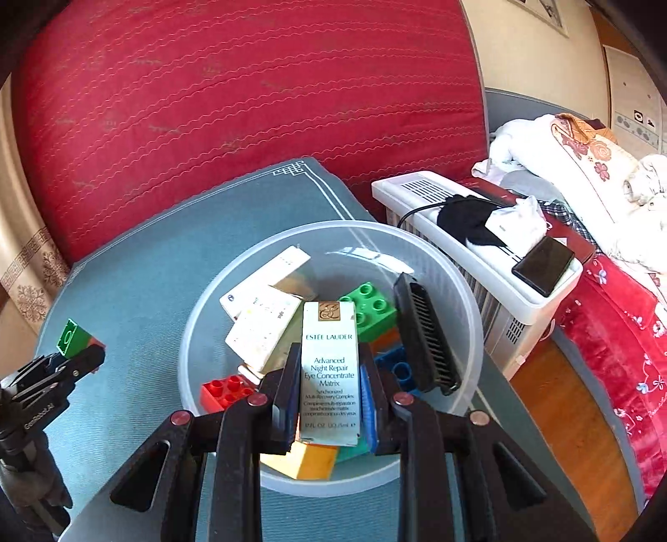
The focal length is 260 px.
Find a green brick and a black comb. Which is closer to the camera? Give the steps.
Green brick: at (376, 315), depth: about 15.6 cm
Black comb: at (429, 356), depth: about 13.2 cm
Depths: 13.2 < 15.6
Answer: black comb
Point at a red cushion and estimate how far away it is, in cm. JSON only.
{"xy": [142, 106], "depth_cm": 40.3}
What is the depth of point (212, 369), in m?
0.183
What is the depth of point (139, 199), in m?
0.533
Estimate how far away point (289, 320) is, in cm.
14.3
